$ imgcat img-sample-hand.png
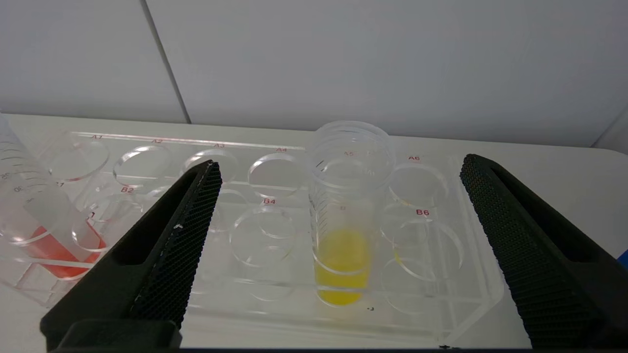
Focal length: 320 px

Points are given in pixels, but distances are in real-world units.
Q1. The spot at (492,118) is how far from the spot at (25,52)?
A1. I get 41.7 centimeters.

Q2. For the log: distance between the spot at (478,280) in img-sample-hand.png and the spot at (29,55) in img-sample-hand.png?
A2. 40.0 centimeters

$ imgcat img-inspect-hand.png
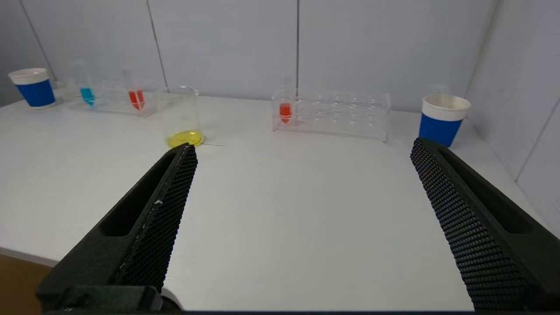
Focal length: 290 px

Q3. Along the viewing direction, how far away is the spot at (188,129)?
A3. That's 54.9 centimeters.

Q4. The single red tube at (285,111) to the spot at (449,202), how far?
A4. About 52.4 centimeters.

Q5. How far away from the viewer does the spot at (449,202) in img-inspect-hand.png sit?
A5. Close to 9.7 centimeters.

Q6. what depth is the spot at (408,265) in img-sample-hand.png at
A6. Close to 20.3 centimeters.

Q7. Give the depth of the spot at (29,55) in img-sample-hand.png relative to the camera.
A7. 27.7 centimeters or so.

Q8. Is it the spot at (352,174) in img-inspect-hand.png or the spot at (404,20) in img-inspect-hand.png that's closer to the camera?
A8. That's the spot at (352,174) in img-inspect-hand.png.

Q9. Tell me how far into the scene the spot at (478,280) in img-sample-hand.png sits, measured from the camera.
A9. Its depth is about 20.3 centimeters.

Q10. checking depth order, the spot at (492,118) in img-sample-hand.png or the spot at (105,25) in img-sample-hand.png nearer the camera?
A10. The spot at (105,25) in img-sample-hand.png is closer to the camera.

